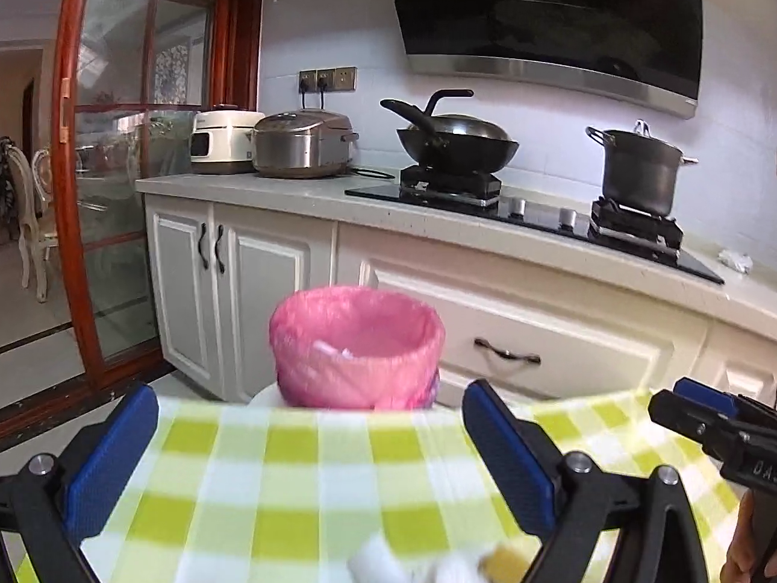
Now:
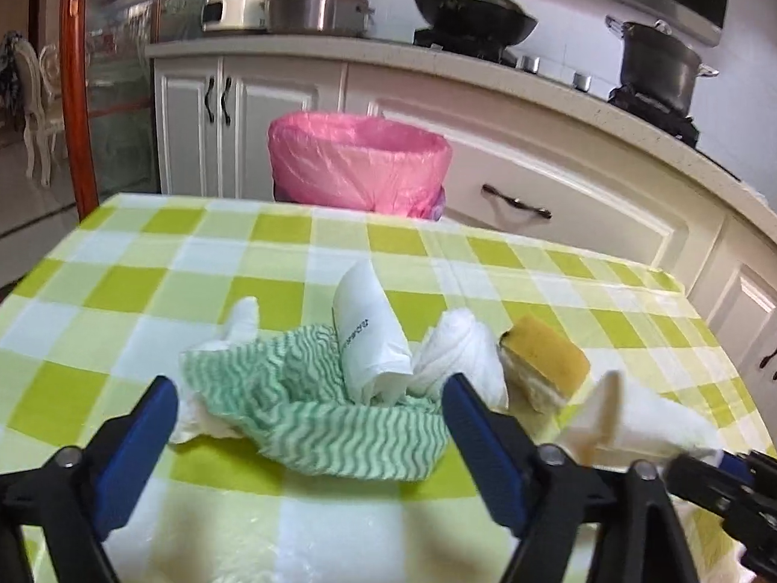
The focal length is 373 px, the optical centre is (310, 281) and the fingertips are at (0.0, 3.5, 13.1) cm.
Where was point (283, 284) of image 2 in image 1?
[301, 514]
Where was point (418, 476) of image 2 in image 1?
out of view
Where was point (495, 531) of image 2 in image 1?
out of view
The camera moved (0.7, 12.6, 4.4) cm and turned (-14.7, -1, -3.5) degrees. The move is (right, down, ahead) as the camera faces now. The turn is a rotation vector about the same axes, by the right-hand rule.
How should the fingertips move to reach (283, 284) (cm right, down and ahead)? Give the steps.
Same point in image 1: (301, 514)
Lens distortion: too large to triangulate
Depth ≈ 28.9 cm
Right of the camera = (x − centre x) × depth ÷ focal length = (283 − 310) × 28.9 ÷ 373 = -2.1 cm
Down from the camera = (y − centre y) × depth ÷ focal length = (284 − 281) × 28.9 ÷ 373 = 0.2 cm
From the fingertips = (right, down, depth) − fingertips = (-2.1, 0.2, 28.9) − (0.0, 3.5, 13.1) = (-2.1, -3.3, 15.8) cm
If I closed now, would that point be between the fingertips? no
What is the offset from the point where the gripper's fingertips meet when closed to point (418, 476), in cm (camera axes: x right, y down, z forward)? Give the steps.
Same point in image 1: out of view, so can't triangulate
Depth ≈ 14.4 cm
Right of the camera ≈ 4.8 cm
Down from the camera ≈ 8.6 cm
From the fingertips = (right, down, depth) − fingertips = (4.8, 8.6, 14.4) − (0.0, 3.5, 13.1) = (4.8, 5.1, 1.3) cm
If I closed now, would that point be between the fingertips? no
